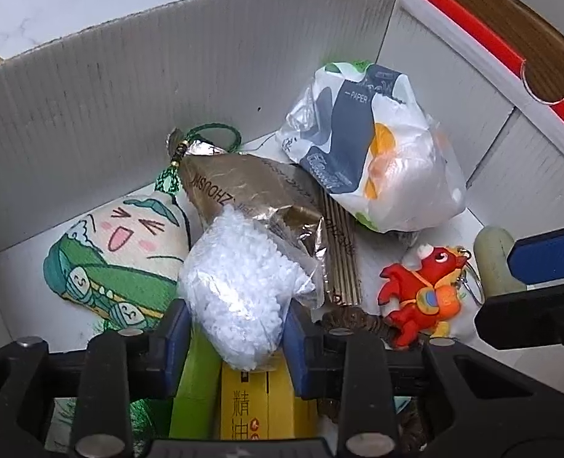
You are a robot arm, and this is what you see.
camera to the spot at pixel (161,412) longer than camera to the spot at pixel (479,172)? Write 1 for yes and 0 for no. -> 0
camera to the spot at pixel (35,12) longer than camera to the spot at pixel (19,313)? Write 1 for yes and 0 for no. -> 1
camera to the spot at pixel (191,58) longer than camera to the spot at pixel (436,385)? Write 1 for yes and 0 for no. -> 1
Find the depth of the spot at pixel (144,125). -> 216 millimeters
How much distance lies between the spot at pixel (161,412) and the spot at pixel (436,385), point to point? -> 129 millimeters
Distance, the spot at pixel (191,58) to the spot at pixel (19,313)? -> 152 millimeters
